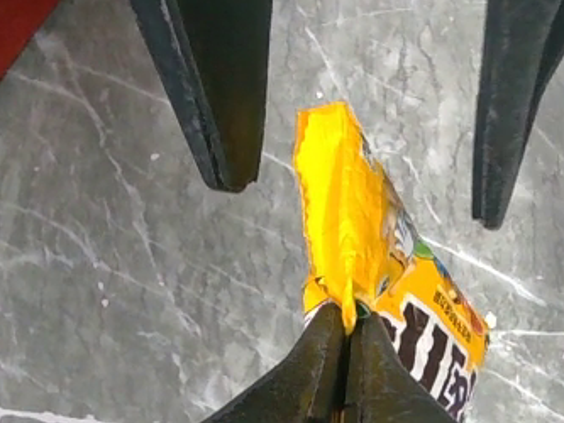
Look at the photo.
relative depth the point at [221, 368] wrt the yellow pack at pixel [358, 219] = 0.250m
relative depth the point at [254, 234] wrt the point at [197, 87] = 0.280m
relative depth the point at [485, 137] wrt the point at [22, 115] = -0.344m
